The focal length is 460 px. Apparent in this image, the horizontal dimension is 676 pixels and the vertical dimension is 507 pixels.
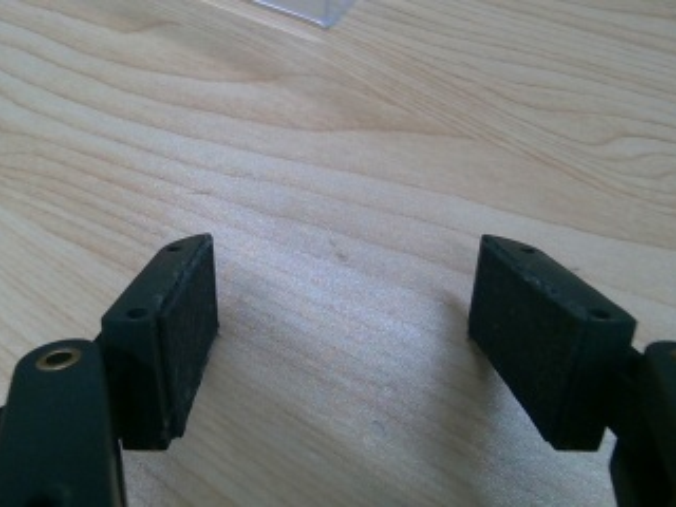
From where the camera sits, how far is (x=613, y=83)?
6.04 inches

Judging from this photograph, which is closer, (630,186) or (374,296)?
(374,296)

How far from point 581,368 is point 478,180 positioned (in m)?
0.073

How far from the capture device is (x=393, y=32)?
160 mm

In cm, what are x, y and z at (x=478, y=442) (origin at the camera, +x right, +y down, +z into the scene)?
(2.9, 3.9, 9.6)

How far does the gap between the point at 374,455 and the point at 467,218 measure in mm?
65

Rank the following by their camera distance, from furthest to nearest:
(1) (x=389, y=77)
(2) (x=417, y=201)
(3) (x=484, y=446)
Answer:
(1) (x=389, y=77)
(2) (x=417, y=201)
(3) (x=484, y=446)

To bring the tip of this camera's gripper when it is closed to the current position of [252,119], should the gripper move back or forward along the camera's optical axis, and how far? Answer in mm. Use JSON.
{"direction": "forward", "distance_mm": 25}

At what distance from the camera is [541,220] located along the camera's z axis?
12.5cm

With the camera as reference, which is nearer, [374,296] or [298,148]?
[374,296]

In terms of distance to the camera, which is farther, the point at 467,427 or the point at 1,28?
the point at 1,28

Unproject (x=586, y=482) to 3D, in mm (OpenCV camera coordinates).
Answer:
(49, 46, 94)

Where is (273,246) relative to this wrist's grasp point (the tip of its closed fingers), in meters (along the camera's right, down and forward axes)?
(-0.017, -0.005, 0.005)

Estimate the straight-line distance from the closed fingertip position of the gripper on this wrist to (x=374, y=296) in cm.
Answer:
1.1

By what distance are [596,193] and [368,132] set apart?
65 millimetres

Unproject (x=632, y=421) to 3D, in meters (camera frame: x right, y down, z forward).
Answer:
(0.040, 0.023, 0.065)

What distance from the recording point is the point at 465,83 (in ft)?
0.490

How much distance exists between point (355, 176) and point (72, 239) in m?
0.077

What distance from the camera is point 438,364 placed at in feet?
0.341

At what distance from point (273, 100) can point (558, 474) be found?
12.1cm

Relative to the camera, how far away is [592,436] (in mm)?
72

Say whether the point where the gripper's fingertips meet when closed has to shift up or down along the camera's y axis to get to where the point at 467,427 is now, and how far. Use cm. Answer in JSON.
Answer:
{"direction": "down", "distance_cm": 3.3}

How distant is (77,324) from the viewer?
102 millimetres

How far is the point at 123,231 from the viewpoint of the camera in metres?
0.114

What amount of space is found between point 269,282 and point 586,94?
118mm

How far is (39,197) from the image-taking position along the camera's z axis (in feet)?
0.386

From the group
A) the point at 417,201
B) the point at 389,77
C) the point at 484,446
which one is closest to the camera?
the point at 484,446
